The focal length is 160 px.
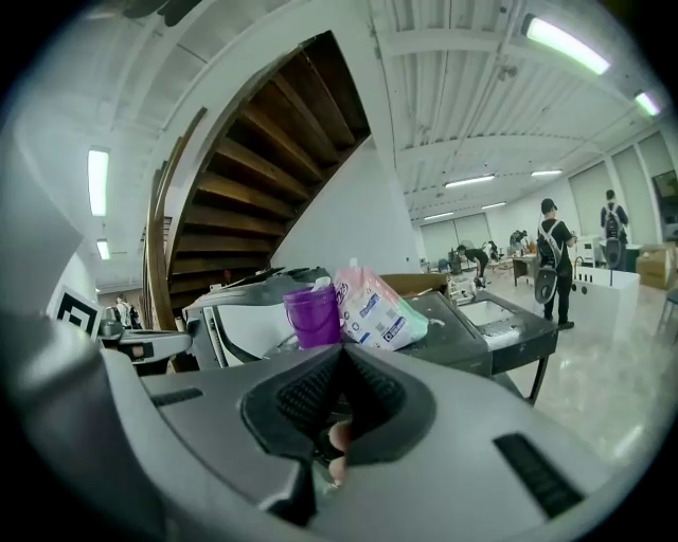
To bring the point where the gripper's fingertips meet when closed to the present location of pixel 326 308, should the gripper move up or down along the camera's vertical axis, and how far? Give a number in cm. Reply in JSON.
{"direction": "down", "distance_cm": 5.3}

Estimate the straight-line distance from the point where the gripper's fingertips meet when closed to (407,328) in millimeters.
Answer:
286

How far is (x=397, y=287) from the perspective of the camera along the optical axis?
1.135 meters

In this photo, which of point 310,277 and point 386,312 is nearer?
point 386,312

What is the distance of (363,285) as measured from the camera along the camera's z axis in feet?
1.297

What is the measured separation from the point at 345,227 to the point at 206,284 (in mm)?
1697

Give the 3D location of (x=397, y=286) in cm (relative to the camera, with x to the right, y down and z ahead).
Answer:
(38.8, 12.9, 113.7)

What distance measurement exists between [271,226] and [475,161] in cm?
356.8

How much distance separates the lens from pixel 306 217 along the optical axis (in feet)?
5.966

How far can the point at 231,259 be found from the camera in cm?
160.4

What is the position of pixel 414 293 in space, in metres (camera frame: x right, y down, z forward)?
(0.511, 0.183, 1.108)

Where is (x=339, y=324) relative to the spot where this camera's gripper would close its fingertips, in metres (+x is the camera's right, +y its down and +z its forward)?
(-0.009, 0.105, 0.331)

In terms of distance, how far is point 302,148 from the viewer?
1259 mm

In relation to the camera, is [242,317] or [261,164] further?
[261,164]

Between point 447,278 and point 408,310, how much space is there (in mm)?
947

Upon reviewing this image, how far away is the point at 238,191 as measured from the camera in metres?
1.063

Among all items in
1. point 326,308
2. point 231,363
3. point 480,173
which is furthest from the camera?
point 480,173

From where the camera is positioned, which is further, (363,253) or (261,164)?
(363,253)

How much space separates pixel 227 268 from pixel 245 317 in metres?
1.308

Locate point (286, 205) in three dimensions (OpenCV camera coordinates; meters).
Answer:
(-0.660, -0.712, 1.674)

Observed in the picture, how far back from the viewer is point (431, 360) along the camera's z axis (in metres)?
0.260

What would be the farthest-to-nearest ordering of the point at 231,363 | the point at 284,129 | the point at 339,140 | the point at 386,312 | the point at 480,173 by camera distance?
1. the point at 480,173
2. the point at 339,140
3. the point at 284,129
4. the point at 231,363
5. the point at 386,312

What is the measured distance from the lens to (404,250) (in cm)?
166.6

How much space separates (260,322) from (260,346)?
109mm

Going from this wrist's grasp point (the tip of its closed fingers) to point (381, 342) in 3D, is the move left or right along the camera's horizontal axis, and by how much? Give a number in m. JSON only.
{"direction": "right", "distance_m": 0.091}

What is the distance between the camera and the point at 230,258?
158.7 cm

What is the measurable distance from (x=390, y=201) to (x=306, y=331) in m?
1.629
